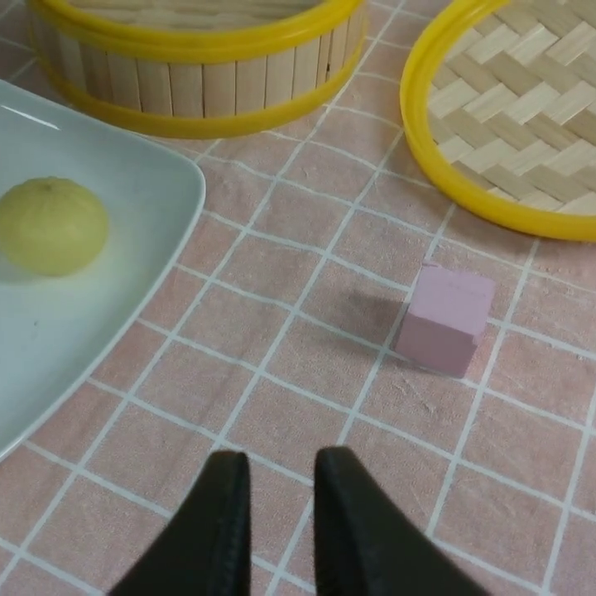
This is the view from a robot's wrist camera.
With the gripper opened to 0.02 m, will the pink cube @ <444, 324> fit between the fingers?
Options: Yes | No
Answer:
No
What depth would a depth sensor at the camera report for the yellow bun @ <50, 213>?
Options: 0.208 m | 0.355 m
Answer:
0.355 m
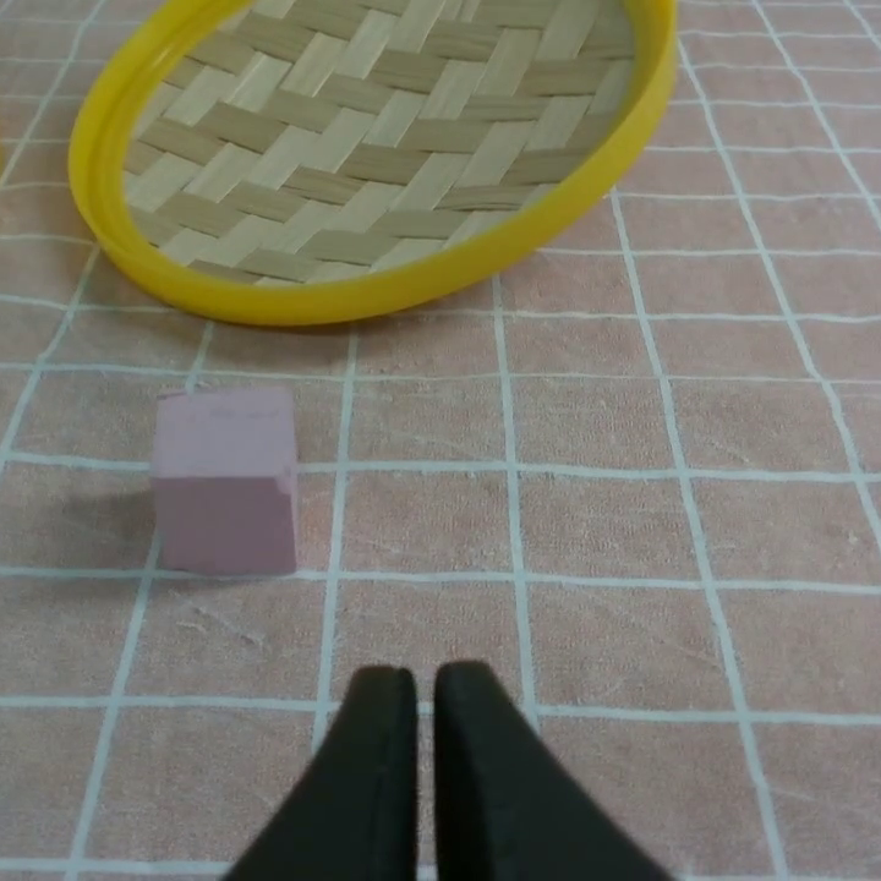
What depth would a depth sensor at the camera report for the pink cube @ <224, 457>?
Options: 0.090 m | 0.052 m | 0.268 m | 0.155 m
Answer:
0.268 m
